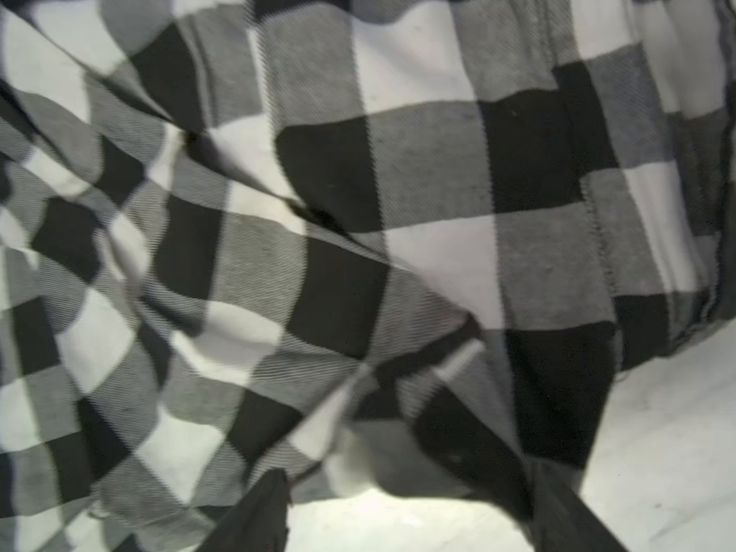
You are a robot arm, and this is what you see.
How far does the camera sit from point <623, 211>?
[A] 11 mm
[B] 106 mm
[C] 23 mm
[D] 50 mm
B
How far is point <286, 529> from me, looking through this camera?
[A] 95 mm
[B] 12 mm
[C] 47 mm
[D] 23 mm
A
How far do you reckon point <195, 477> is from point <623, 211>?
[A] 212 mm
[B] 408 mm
A
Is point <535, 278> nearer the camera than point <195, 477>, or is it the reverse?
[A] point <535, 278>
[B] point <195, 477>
A
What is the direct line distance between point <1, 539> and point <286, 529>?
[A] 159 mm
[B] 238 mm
B
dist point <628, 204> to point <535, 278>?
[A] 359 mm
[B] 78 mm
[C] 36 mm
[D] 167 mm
C
